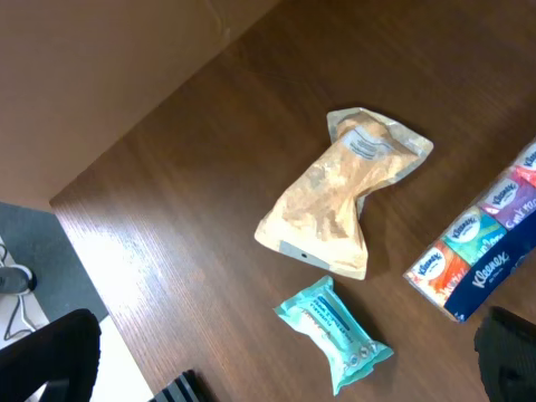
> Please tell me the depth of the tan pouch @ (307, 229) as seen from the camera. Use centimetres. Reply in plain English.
Around 44.8 cm.
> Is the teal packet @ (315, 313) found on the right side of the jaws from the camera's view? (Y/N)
Y
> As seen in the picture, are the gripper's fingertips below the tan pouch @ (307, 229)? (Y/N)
Y.
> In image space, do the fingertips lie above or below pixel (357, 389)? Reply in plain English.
The fingertips appear above pixel (357, 389) in the picture.
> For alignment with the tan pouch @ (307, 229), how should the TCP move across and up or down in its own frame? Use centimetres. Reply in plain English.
You'd move 0.6 cm right and 15.5 cm down.
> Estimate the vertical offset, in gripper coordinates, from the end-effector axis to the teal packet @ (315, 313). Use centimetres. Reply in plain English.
It's 22.0 cm down in the gripper's frame.
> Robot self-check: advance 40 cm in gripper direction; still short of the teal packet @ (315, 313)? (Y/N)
N
